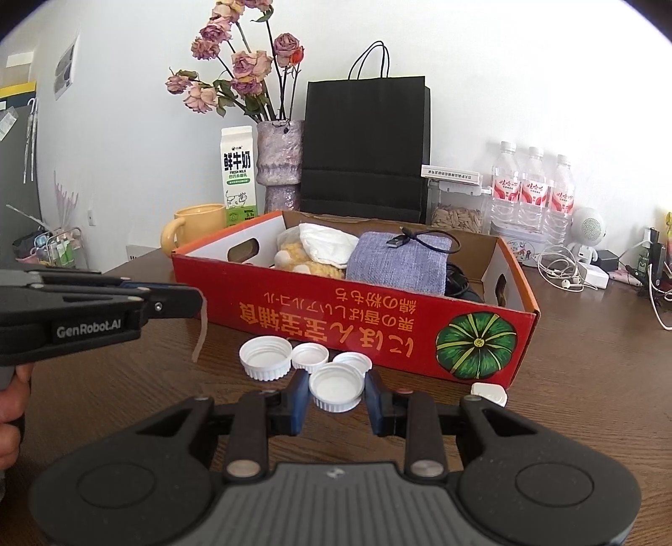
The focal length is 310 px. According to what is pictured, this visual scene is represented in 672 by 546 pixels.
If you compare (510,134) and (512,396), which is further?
(510,134)

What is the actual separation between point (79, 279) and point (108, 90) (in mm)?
1455

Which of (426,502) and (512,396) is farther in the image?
(512,396)

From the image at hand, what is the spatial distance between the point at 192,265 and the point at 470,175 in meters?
0.41

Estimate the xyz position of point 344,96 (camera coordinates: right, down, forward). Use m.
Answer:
(0.015, -0.408, 0.518)

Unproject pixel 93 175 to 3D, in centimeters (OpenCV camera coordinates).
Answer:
(-119.5, -63.1, 109.3)

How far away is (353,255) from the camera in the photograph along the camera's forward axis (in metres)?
0.30

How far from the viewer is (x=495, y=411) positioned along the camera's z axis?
78 mm

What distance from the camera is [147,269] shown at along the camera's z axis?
1.447 feet

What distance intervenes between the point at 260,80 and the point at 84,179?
1369 mm

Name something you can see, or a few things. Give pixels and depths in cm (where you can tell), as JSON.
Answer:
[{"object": "worktop", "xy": [567, 379], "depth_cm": 21.8}, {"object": "red cardboard box", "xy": [378, 318], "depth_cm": 22.3}, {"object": "white bottle cap", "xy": [337, 385], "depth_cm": 14.2}, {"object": "thin pale strip", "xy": [203, 325]}, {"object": "white flip lid", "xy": [489, 394]}]

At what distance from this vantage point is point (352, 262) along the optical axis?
296 mm

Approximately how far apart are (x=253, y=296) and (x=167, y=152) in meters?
0.94

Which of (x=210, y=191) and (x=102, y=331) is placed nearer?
(x=102, y=331)

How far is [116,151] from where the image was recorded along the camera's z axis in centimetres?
96.7

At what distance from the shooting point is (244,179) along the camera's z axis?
615 millimetres

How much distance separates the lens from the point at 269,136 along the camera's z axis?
58.6 cm

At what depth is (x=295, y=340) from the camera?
26.4 cm
